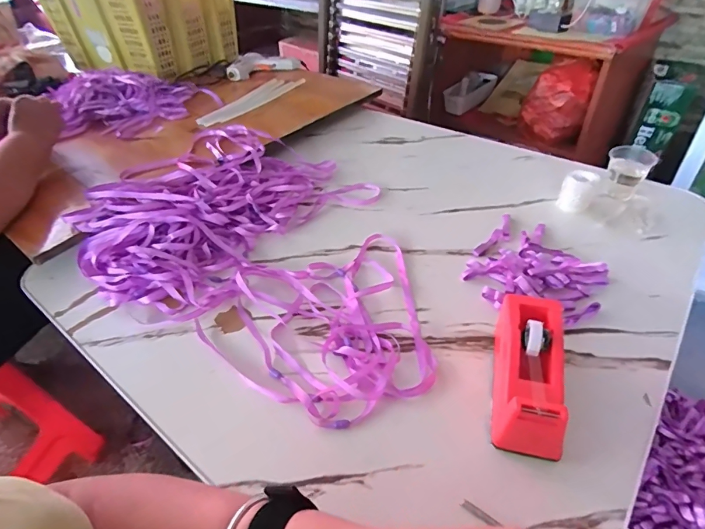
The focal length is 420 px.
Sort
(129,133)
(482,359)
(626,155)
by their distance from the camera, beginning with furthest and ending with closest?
1. (129,133)
2. (626,155)
3. (482,359)

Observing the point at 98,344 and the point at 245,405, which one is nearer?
the point at 245,405

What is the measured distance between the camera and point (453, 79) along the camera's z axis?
180.8 cm

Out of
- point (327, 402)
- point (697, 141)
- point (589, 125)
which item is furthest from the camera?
point (589, 125)

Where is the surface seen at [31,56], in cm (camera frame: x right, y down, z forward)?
(-95.4, -61.7, 126.0)

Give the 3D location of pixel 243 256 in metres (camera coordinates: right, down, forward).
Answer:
(-0.166, -0.012, 0.643)

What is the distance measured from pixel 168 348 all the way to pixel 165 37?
0.908 metres

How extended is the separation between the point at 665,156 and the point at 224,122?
158.0 centimetres

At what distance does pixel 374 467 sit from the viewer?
1.303 ft

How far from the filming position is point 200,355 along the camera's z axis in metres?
0.520

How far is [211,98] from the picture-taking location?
43.99 inches

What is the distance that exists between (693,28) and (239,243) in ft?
6.070

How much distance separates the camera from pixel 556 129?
1.486 metres

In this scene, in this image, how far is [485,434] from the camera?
412mm

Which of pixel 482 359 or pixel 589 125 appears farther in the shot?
pixel 589 125

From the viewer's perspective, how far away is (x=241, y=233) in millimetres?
669

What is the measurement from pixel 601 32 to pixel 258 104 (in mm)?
1092

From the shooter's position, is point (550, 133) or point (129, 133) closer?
point (129, 133)

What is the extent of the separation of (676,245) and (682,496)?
371 mm

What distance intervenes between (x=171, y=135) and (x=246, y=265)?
459 millimetres

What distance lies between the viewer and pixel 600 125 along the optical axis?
1.485 metres

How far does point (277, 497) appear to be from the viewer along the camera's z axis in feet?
0.754

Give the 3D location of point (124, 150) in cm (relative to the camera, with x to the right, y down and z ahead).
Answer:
(-49.4, -24.6, 91.7)
